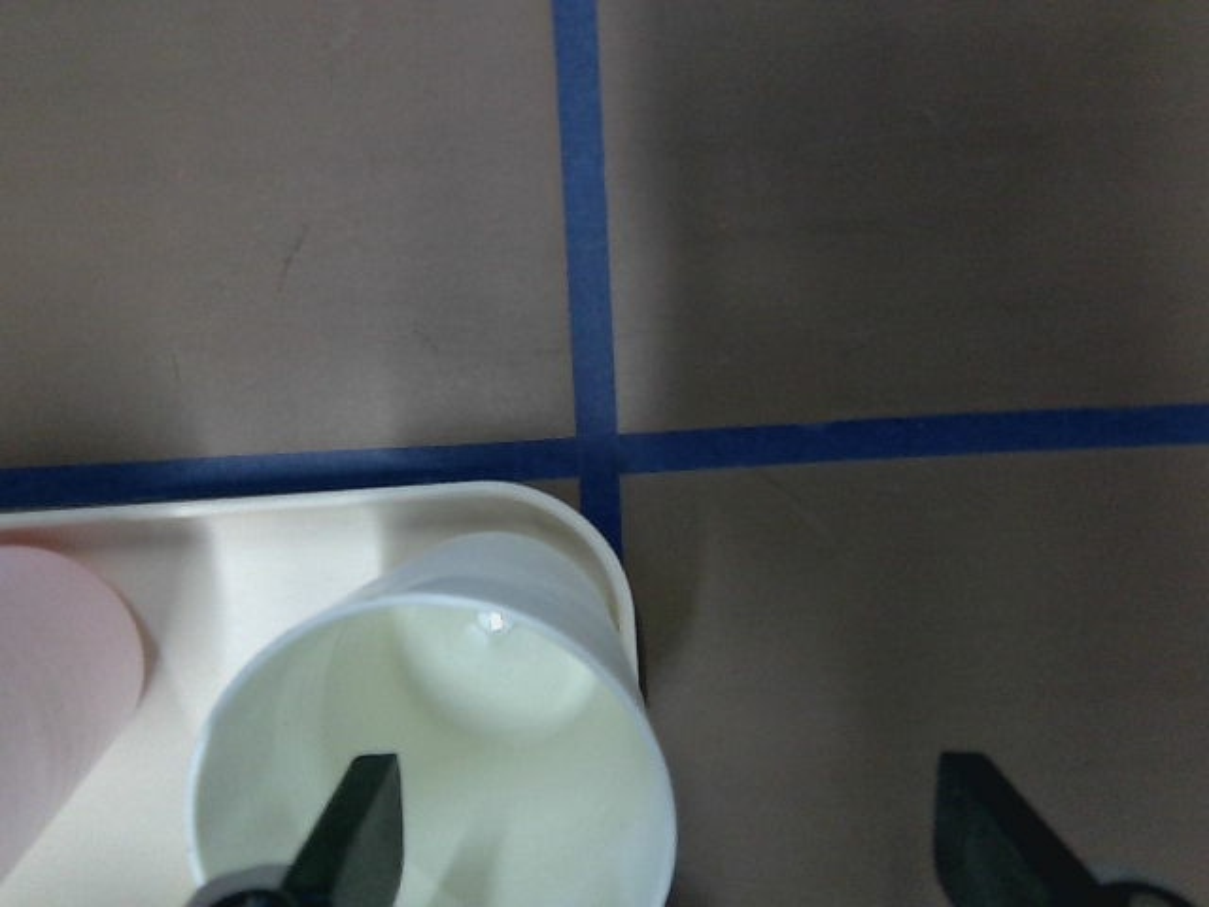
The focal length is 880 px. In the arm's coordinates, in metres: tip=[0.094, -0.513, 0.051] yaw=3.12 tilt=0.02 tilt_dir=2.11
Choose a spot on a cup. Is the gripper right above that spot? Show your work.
Cup: at (476, 662)
Where the gripper would land: (658, 654)
Offset right in the image ~ -0.046 m
Offset up in the image ~ 0.000 m
Image right, in the arm's axes = (cos(yaw), sin(yaw)) = (cos(3.12), sin(3.12)) = (-1.000, 0.022)
Image up, in the arm's axes = (-sin(yaw), cos(yaw)) = (-0.022, -1.000)
Move = offset right * image right + offset up * image up = -0.046 * (-1.000, 0.022) + 0.000 * (-0.022, -1.000) = (0.046, -0.001) m
Target = tip + move = (0.094, -0.513) + (0.046, -0.001) = (0.140, -0.514) m
Distance to move = sqrt(0.046**2 + (-0.001)**2) = 0.046 m
Lined up (within 0.02 m)? 0.046 >= 0.02, so no
